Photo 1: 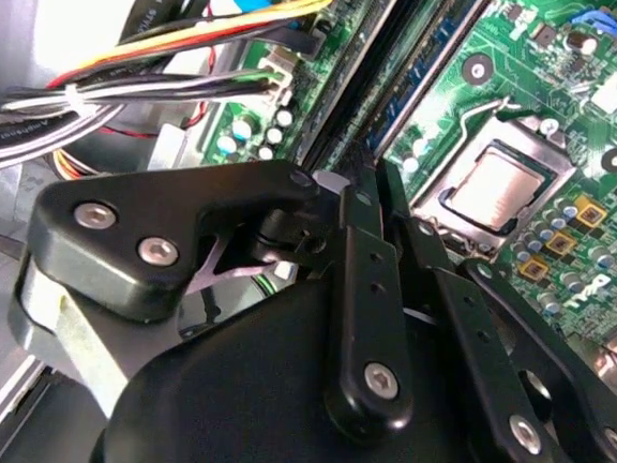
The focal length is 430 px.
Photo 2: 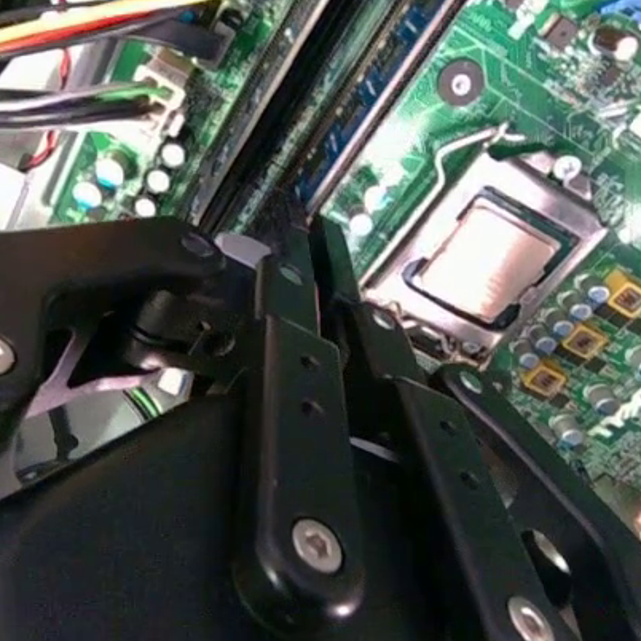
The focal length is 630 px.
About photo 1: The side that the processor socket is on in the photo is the right.
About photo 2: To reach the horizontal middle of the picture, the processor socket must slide left.
